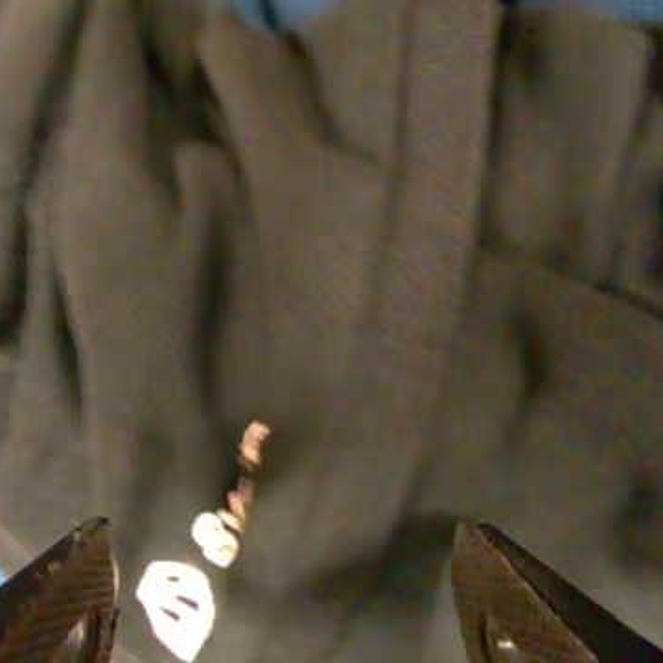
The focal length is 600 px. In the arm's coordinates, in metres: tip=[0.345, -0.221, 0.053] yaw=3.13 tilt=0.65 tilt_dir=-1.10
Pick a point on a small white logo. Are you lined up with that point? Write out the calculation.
Small white logo: at (172, 608)
Where the gripper would land if lowered straight down: (314, 538)
Error right in the image ~ -0.031 m
Error up in the image ~ -0.016 m
Image right, in the arm's axes = (cos(yaw), sin(yaw)) = (cos(3.13), sin(3.13)) = (-1.000, 0.012)
Image up, in the arm's axes = (-sin(yaw), cos(yaw)) = (-0.012, -1.000)
Move = error right * image right + error up * image up = -0.031 * (-1.000, 0.012) + (-0.016) * (-0.012, -1.000) = (0.031, 0.016) m
Target = tip + move = (0.345, -0.221) + (0.031, 0.016) = (0.376, -0.205) m
Length of the move = sqrt(0.031**2 + 0.016**2) = 0.035 m
Lined up (within 0.02 m)? 0.035 >= 0.02, so no
